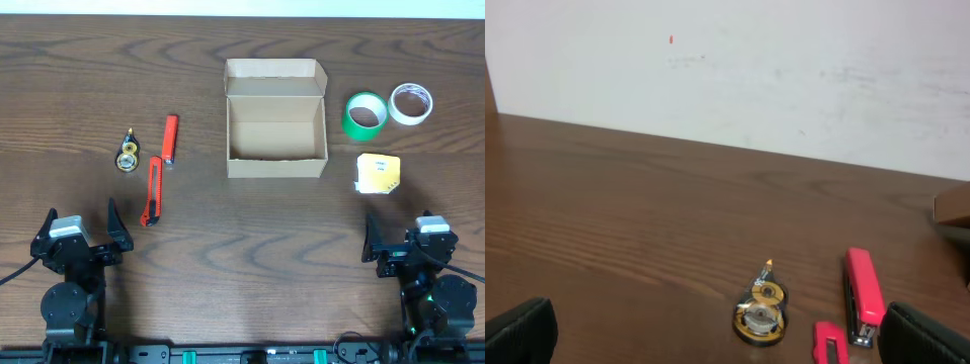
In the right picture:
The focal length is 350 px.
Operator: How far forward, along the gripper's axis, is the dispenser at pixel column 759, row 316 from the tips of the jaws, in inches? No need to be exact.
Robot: Depth-wise, along the approach, the dispenser at pixel column 759, row 316 lies in front of the fingers by 6 inches.
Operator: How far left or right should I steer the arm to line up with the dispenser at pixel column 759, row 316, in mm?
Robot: The lateral move that lines the hand up with the dispenser at pixel column 759, row 316 is 36 millimetres right.
